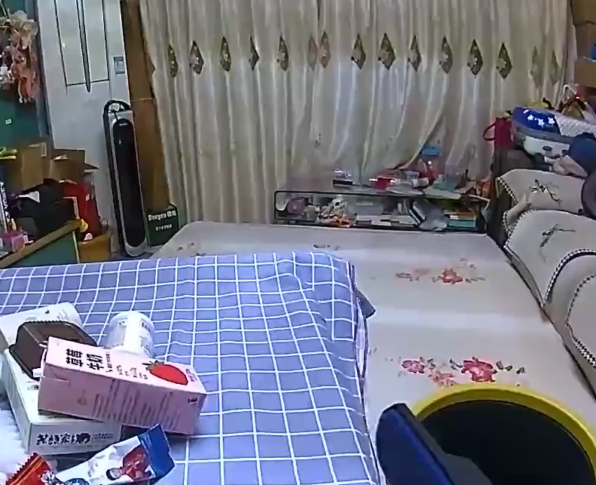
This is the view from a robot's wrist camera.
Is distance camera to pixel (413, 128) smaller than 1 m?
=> Nope
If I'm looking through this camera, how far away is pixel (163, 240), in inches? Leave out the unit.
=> 109.4
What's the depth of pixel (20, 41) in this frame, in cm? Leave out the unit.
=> 208.5
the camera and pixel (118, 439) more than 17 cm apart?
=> Yep
